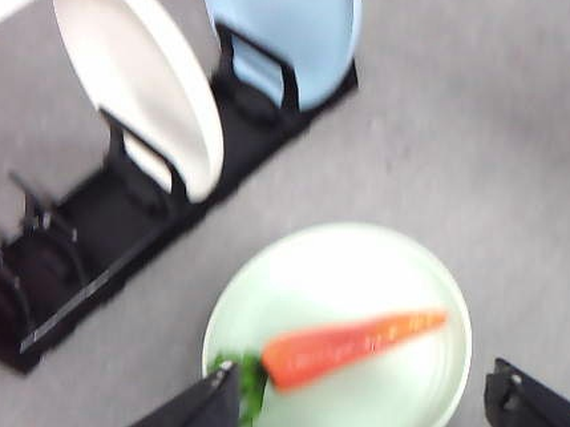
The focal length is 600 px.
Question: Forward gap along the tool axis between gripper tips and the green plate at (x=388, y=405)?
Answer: Along where the gripper points, the separation between its tips and the green plate at (x=388, y=405) is 26.5 cm.

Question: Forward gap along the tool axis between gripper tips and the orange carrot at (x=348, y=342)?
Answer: Along where the gripper points, the separation between its tips and the orange carrot at (x=348, y=342) is 28.7 cm.

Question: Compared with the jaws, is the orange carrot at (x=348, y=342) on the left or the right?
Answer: Horizontally, the orange carrot at (x=348, y=342) is offset from the gripper to the left.

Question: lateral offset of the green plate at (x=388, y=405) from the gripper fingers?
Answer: The side offset from the fingertips to the green plate at (x=388, y=405) works out to 1.8 cm right.

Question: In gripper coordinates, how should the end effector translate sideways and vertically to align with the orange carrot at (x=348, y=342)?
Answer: The alignment correction needed for the orange carrot at (x=348, y=342) in the end effector's frame is 1.2 cm left and 14.5 cm down.

